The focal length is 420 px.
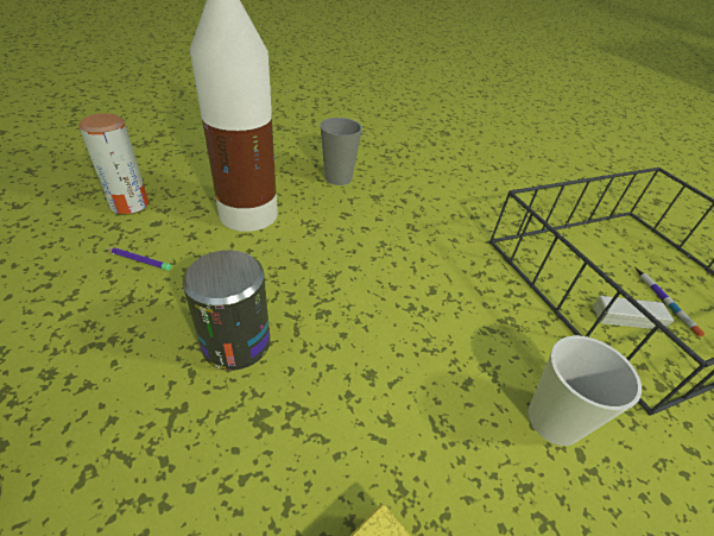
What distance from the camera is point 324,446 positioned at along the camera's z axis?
15.34 inches

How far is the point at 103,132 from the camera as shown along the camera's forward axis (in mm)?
533

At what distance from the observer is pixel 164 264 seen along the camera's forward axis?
21.17 inches

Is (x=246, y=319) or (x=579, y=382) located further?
(x=579, y=382)

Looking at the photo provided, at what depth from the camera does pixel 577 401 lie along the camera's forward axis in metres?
0.349

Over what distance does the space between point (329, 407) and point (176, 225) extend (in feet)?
1.203

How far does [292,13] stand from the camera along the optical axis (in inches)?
63.82

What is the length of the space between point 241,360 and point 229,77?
12.30 inches

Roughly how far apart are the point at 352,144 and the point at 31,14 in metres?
1.341

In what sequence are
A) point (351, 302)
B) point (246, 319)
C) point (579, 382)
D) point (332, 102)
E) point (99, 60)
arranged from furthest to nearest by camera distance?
point (99, 60)
point (332, 102)
point (351, 302)
point (579, 382)
point (246, 319)

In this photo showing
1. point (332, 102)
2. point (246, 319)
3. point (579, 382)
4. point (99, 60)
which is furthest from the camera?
point (99, 60)

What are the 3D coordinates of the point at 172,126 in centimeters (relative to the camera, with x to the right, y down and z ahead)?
(-37.1, -28.4, 84.1)

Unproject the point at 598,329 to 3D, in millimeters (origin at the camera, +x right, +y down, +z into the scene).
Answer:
(306, 79, 526)

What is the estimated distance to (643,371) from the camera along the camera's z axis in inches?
19.04

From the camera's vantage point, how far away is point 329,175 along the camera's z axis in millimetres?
719

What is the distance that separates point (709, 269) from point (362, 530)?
2.138ft

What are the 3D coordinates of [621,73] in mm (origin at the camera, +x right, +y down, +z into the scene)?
(893, -658, 1400)

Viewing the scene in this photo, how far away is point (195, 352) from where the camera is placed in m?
0.454

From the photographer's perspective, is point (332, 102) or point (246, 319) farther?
point (332, 102)

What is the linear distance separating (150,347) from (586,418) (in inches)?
17.19

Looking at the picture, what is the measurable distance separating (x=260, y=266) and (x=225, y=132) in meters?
0.208

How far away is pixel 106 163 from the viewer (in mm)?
559
